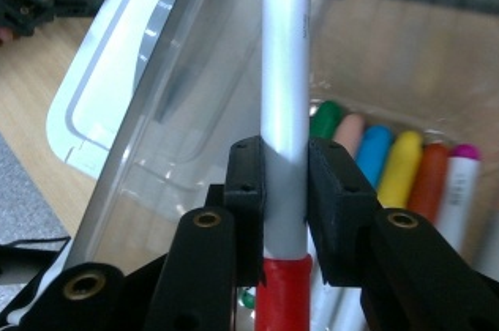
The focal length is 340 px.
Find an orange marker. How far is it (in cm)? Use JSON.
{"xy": [423, 202], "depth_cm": 19.2}
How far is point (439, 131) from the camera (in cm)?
21.5
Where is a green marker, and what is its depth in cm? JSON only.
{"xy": [326, 119], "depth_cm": 21.1}
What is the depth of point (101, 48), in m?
0.281
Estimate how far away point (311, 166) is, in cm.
9.9
